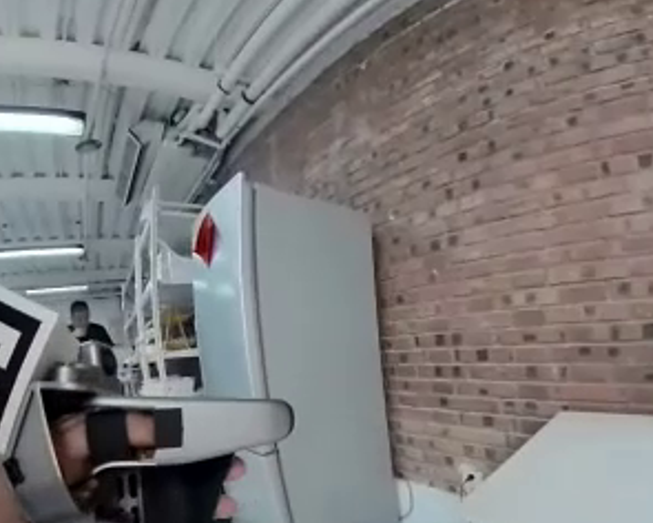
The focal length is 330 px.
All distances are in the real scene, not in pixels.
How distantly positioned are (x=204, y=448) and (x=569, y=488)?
50.5cm

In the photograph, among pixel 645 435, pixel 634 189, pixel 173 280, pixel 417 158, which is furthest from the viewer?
pixel 173 280

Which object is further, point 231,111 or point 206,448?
point 231,111

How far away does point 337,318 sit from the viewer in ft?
4.024

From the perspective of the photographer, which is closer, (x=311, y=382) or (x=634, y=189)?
(x=634, y=189)

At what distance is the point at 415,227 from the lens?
1.303 metres

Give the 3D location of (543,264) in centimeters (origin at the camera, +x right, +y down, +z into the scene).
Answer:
(61.6, -2.2, 85.9)

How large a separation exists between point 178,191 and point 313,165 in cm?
217.5

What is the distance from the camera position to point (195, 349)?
2.146 meters

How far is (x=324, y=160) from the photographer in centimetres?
188.9

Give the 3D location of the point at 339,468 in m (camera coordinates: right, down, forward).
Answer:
(0.004, 0.718, 1.072)

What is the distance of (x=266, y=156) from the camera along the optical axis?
252.9 centimetres

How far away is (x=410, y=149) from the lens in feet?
4.516

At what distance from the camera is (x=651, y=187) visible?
0.632 meters

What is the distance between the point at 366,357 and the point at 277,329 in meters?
0.381

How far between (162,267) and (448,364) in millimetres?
1887

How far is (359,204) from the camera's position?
1598 millimetres

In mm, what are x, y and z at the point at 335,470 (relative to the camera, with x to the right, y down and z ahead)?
(-12, 719, 1062)

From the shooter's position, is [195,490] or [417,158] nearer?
[195,490]

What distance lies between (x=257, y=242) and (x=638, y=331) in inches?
44.29

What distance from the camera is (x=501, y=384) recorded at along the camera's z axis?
0.914 m

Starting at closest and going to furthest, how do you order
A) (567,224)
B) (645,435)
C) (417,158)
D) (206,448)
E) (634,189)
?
(206,448) < (645,435) < (634,189) < (567,224) < (417,158)

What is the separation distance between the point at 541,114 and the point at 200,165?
282.8cm
